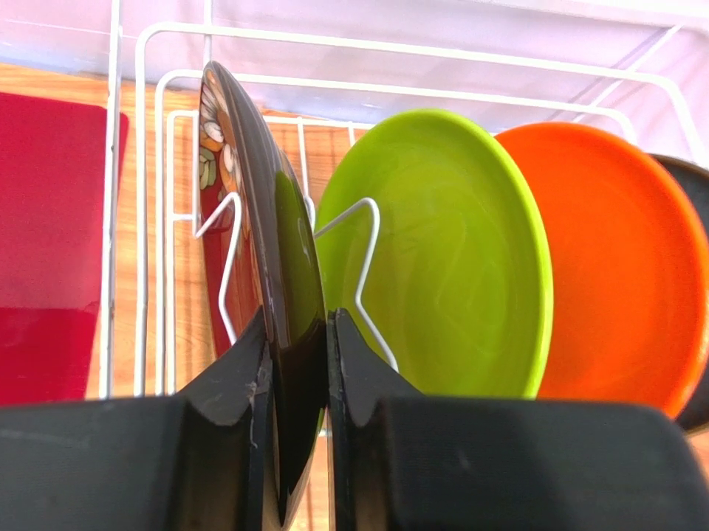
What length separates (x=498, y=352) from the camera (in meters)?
0.15

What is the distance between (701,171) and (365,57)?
16.8 centimetres

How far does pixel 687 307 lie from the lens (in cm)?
16.6

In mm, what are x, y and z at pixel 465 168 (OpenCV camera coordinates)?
(37, -33, 166)

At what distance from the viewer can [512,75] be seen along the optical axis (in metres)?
0.29

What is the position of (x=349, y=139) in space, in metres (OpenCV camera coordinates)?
(-0.004, -0.080, 0.304)

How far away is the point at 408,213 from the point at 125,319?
15.2cm

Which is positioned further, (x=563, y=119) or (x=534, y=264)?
(x=563, y=119)

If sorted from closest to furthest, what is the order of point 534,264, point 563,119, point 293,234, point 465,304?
1. point 293,234
2. point 534,264
3. point 465,304
4. point 563,119

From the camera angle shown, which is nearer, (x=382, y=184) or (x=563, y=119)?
(x=382, y=184)

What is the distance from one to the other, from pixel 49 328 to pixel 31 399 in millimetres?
34

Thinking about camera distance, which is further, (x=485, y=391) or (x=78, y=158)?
(x=78, y=158)

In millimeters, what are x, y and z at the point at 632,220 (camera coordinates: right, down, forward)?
(100, -16, 183)

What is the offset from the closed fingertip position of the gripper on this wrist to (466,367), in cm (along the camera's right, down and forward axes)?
(5.2, 1.6, 1.0)

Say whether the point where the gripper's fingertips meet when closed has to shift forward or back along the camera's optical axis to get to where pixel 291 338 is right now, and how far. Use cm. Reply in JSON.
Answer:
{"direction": "back", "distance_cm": 4.5}

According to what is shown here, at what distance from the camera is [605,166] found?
19.0cm

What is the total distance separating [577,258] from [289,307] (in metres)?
0.14

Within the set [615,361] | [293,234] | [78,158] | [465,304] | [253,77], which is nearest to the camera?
[293,234]

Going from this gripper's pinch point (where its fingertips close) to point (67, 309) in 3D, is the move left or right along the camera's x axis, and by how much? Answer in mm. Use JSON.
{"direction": "left", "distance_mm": 127}

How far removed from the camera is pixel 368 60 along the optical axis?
0.27 m

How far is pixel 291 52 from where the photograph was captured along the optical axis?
265 mm

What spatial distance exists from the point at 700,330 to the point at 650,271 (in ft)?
0.08

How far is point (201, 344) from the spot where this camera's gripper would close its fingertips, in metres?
0.12

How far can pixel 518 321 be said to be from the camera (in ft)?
0.47

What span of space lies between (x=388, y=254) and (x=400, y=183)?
0.03 metres

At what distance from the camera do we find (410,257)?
185 mm

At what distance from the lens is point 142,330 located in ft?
0.76
